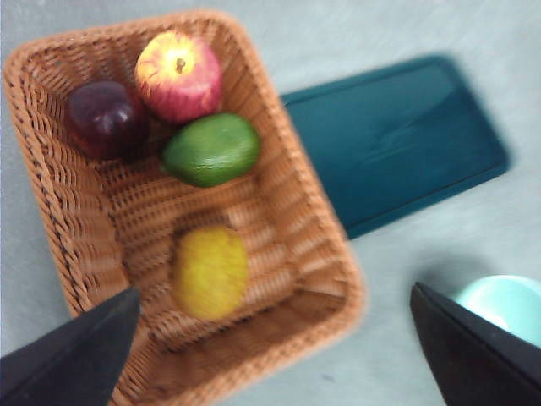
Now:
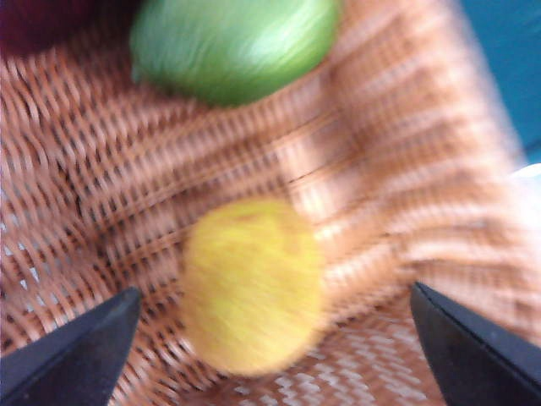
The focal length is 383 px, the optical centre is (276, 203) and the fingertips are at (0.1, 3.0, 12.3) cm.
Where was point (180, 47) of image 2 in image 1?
[186, 157]
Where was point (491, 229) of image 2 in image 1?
[330, 244]
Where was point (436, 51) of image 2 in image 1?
[301, 163]
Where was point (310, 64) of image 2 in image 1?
[244, 169]
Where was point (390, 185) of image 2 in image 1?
[287, 232]
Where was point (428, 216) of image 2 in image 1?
[305, 246]
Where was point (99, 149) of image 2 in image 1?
[132, 207]
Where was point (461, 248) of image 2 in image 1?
[320, 259]
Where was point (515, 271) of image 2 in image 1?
[341, 264]
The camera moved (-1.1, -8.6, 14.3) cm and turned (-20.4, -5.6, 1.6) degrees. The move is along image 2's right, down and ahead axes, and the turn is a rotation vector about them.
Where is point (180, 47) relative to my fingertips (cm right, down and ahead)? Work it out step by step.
Same point in image 1: (186, 157)
Lens distortion: small, but the parallax is too slight for a reliable depth
Depth by eye ≈ 13.7 cm
Right of the camera = (x - centre x) × depth / focal length = (180 - 276) × 13.7 / 383 = -3.4 cm
Down from the camera = (y - centre y) × depth / focal length = (47 - 203) × 13.7 / 383 = -5.6 cm
Offset = (right, down, depth) - fingertips = (-3.4, -5.6, 13.7) - (0.1, 3.0, 12.3) = (-3.5, -8.6, 1.4) cm
Between the fingers? no
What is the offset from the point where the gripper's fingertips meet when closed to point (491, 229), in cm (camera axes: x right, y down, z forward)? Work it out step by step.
Same point in image 1: (330, 244)
Lens distortion: small
With the camera's turn undone = (330, 244) rotated by (20.4, 5.6, -1.6) degrees = (370, 103)
Disparity in y = 103 - 229 = -126 px
Pixels from centre = 103 - 203 = -100 px
Depth = (focal length × move down - pixels from centre × move ahead) / disparity = (383 × (-8.6) - (-100) × 14.3) / (-126) = (-3293.8 - (-1430)) / (-126) = -1863.8 / (-126) = 14.8 cm
Right of the camera = (x - centre x) × depth / focal length = (491 - 276) × 14.8 / 383 = 8.3 cm
Down from the camera = (y - centre y) × depth / focal length = (229 - 203) × 14.8 / 383 = 1.0 cm
Offset = (right, down, depth) - fingertips = (8.3, 1.0, 14.8) - (0.1, 3.0, 12.3) = (8.2, -2.0, 2.5) cm
Between the fingers? no
